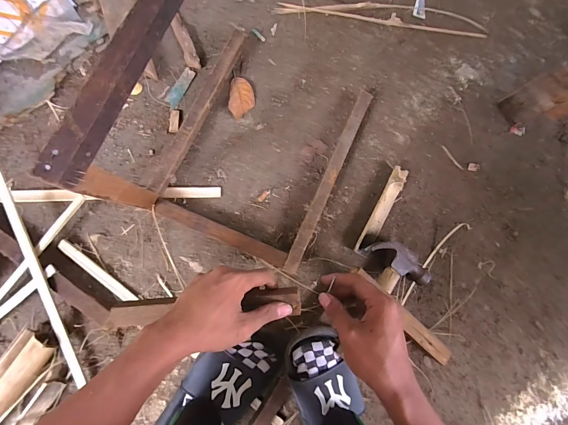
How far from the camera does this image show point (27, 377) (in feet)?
1.59

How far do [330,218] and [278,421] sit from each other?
0.36 metres

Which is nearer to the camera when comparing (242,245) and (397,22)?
(242,245)

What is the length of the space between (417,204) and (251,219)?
315mm

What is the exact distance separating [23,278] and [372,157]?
0.65m

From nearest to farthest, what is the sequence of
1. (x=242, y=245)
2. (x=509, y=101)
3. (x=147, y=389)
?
(x=147, y=389), (x=242, y=245), (x=509, y=101)

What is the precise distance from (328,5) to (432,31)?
21.4cm

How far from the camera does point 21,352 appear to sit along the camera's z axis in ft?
1.60

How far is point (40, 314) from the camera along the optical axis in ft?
1.73

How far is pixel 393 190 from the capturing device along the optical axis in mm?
572

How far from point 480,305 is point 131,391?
58.3cm

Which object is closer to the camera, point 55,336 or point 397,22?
point 55,336

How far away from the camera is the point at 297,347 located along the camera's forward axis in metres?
0.48

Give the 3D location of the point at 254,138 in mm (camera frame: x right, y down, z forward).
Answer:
(-56, -140, 589)

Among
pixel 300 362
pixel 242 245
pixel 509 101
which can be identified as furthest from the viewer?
pixel 509 101

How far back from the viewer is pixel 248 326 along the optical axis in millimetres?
336

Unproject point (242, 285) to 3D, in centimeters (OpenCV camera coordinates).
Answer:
(-4.6, 8.1, 34.5)

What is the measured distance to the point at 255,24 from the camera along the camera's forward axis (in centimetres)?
60.6

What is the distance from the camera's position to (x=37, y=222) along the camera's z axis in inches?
21.72

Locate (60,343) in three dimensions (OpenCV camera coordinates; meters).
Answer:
(-0.367, 0.215, 0.510)

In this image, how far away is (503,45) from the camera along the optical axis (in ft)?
2.03

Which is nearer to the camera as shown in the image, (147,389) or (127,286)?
(147,389)

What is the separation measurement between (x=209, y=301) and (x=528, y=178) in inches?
25.05
